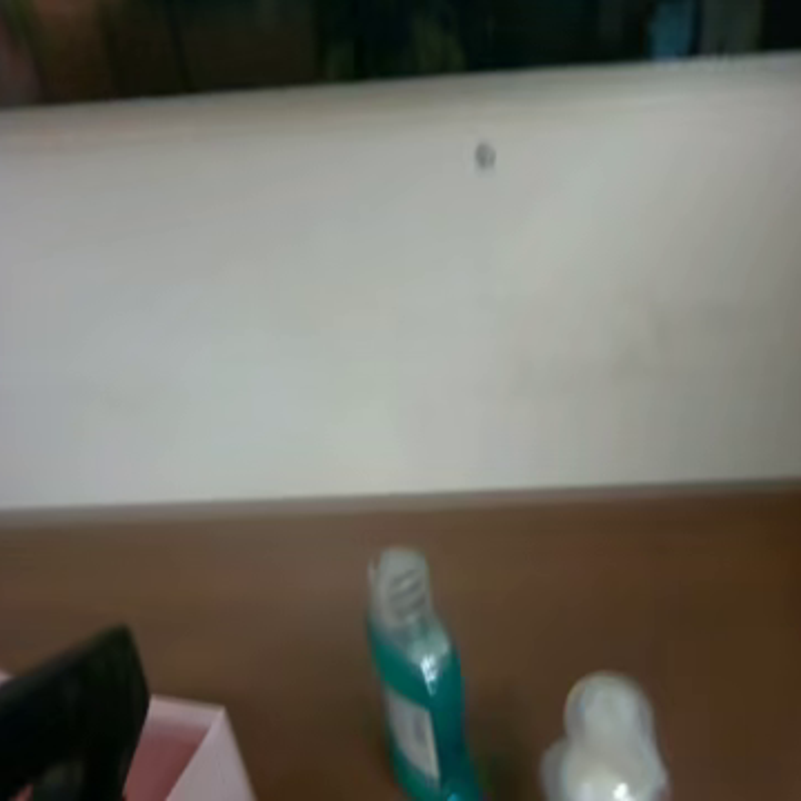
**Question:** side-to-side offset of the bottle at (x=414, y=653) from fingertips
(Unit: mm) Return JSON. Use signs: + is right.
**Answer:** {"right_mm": -40}

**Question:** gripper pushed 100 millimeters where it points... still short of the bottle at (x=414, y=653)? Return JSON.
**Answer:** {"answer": true}

